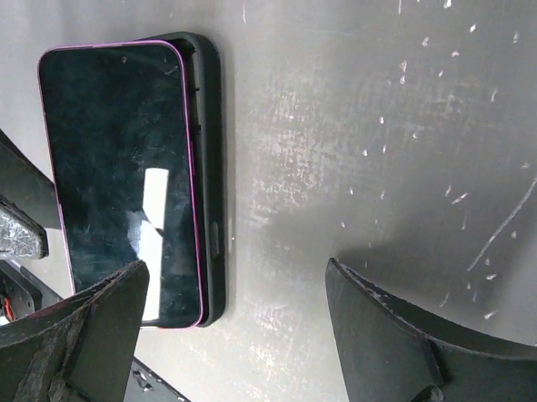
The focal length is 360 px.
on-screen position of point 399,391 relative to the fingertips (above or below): Below
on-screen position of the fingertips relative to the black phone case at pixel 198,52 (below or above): Below
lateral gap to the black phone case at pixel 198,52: Left 1.7 cm
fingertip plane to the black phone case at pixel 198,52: 7.6 cm
